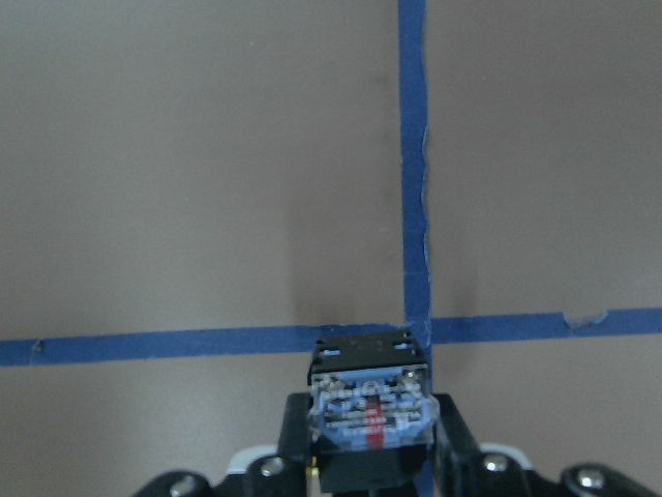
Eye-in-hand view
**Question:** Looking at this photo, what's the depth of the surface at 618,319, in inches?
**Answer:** It's 7.0 inches away.

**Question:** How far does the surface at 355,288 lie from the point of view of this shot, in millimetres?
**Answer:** About 176 millimetres.

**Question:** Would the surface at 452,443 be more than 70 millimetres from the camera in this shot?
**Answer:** yep

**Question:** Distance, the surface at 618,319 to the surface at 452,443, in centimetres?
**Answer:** 9.4 centimetres

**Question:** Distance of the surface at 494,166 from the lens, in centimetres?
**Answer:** Close to 17.4 centimetres.

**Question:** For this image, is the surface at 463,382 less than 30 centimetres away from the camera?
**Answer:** yep

